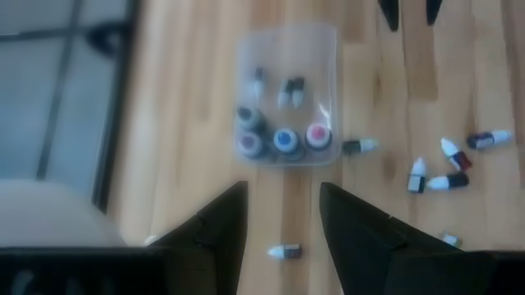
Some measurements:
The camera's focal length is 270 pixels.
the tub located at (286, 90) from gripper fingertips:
33.7 centimetres
